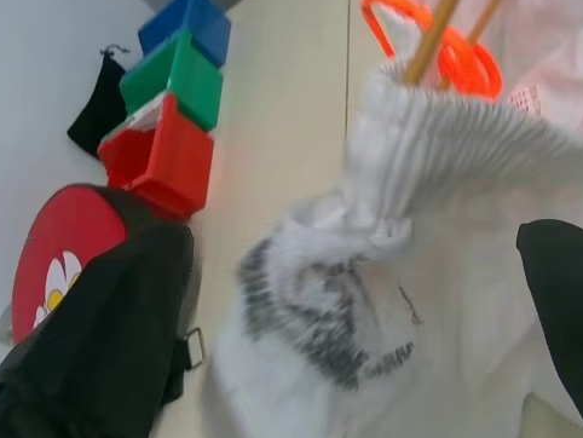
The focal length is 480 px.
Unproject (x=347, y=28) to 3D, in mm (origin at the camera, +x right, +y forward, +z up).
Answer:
(59, 491, 200)

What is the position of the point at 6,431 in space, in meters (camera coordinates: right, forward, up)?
(-0.033, 0.058, -0.025)

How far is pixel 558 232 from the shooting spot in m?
0.09

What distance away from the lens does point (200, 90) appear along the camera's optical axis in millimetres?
591

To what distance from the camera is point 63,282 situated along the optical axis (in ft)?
1.43

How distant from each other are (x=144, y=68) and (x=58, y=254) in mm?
323

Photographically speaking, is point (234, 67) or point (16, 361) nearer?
point (16, 361)

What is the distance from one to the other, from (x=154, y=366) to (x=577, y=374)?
0.07 m

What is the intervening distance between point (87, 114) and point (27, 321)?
12.37 inches

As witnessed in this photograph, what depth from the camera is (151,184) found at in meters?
0.49

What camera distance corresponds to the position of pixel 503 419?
221 millimetres

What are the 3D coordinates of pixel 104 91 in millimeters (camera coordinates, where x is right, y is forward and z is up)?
(-263, 681, 181)

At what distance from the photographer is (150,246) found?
8.2 centimetres

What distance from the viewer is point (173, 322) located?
0.09 meters

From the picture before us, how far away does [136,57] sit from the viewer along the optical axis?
2.625 ft

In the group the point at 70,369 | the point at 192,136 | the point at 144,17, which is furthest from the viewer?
the point at 144,17

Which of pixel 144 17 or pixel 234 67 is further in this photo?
pixel 144 17

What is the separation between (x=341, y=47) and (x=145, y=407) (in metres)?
0.46

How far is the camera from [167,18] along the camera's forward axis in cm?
73.5

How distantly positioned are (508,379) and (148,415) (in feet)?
0.66

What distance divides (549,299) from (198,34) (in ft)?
2.08

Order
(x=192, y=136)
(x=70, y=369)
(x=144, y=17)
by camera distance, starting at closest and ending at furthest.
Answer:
(x=70, y=369), (x=192, y=136), (x=144, y=17)

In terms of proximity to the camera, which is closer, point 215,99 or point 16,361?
point 16,361
